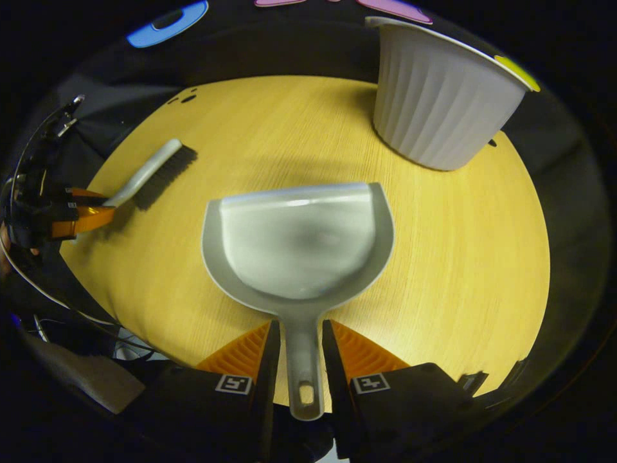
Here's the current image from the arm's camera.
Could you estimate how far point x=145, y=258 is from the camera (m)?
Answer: 0.214
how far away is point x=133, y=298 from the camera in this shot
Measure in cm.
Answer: 19.5
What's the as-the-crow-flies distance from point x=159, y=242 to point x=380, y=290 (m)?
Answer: 0.276
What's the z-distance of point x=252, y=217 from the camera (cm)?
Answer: 20.8
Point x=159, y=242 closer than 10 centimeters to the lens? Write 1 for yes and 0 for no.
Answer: 0
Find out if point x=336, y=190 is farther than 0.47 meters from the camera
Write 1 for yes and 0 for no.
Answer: 0
